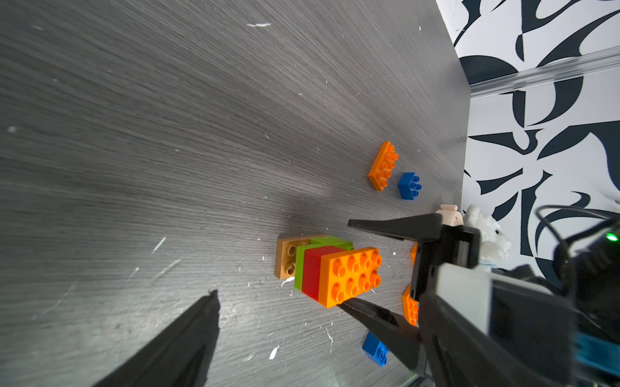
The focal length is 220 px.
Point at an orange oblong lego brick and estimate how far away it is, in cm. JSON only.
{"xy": [379, 173], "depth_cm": 29.4}
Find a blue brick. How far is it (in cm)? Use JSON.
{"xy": [373, 347], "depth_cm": 29.3}
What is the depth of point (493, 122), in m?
0.702
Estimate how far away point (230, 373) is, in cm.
17.2
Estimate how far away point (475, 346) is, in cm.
6.1
